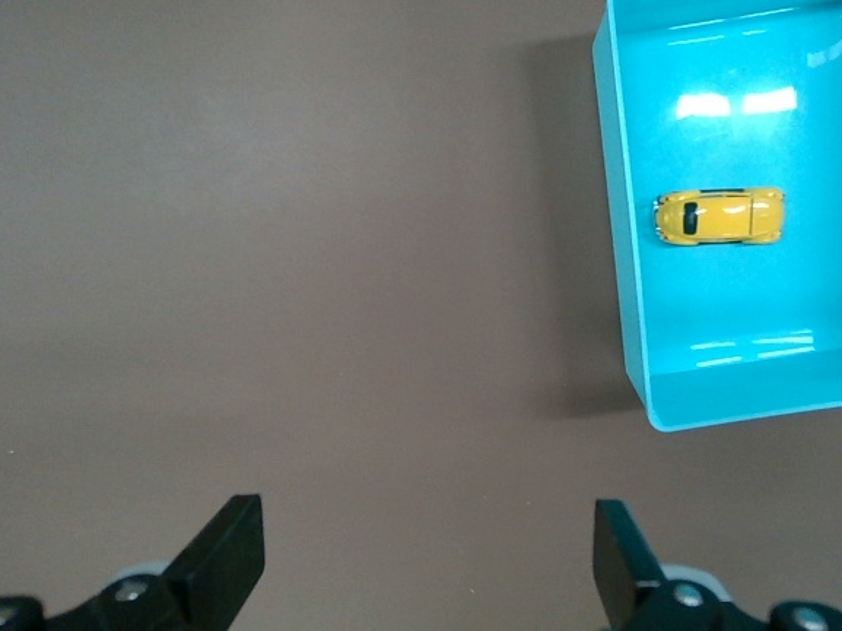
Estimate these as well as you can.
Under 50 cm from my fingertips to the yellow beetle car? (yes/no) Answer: yes
